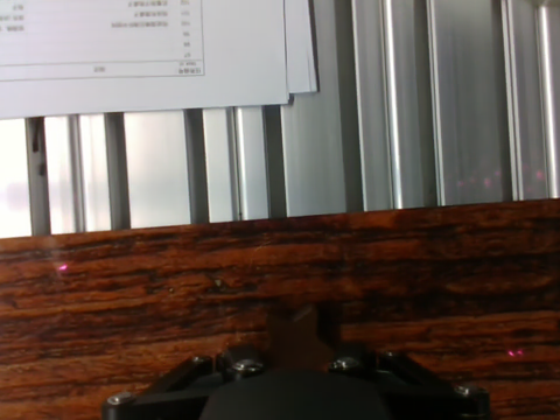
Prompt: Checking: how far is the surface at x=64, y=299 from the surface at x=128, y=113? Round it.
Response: 10 centimetres.

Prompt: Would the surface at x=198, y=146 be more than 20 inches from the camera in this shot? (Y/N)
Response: N.

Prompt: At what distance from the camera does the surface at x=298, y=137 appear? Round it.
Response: 27 centimetres.

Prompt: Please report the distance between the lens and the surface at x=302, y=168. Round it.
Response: 27 centimetres.

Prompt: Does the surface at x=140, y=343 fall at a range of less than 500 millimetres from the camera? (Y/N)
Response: Y.

